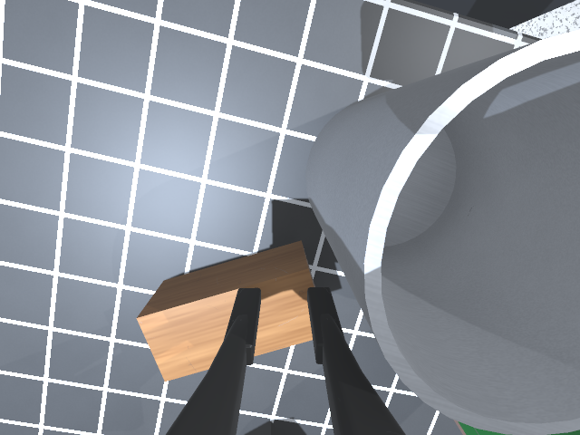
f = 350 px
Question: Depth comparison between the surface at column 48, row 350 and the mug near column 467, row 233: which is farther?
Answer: The surface at column 48, row 350.

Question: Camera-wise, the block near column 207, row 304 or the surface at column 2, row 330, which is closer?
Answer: Should be the block near column 207, row 304.

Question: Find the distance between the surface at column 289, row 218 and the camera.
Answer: Somewhere near 17.7 centimetres.

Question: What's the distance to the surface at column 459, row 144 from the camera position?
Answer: 16.1 centimetres, roughly.

